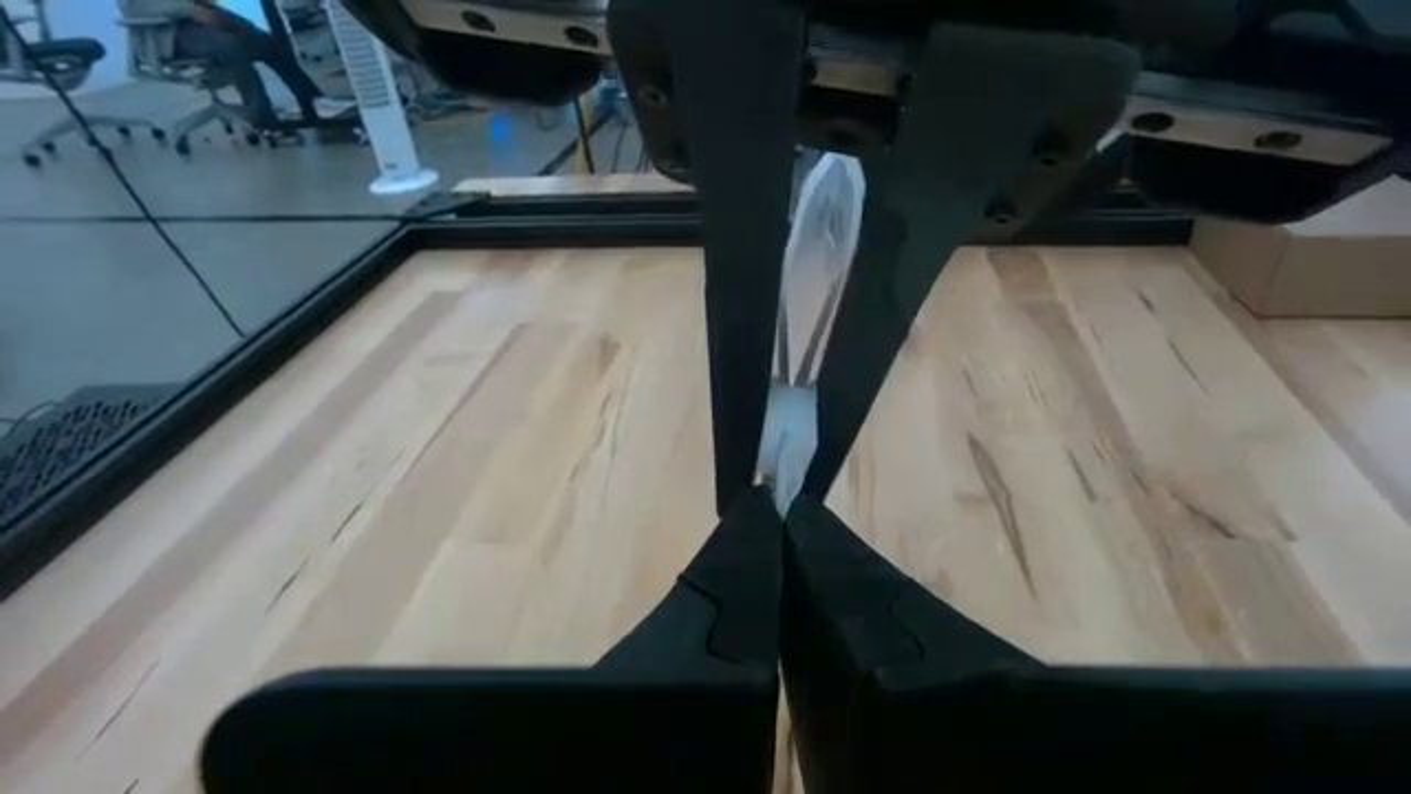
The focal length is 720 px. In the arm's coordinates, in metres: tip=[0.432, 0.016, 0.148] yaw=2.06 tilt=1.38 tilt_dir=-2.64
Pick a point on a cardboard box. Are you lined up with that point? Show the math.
Cardboard box: at (1326, 265)
Spot straight below the gripper: (777, 528)
Error right in the image ≈ 0.325 m
Error up in the image ≈ 0.295 m
Image right, in the arm's axes = (cos(yaw), sin(yaw)) = (cos(2.06), sin(2.06)) = (-0.470, 0.883)
Image up, in the arm's axes = (-sin(yaw), cos(yaw)) = (-0.883, -0.470)
Move = error right × image right + error up × image up = 0.325 × (-0.470, 0.883) + 0.295 × (-0.883, -0.470) = (-0.413, 0.148) m
Goal = tip + move = (0.432, 0.016) + (-0.413, 0.148) = (0.019, 0.164) m
Length of the move = √((-0.413)² + 0.148²) = 0.439 m
Lined up (within 0.02 m)? 0.439 ≥ 0.02, so no
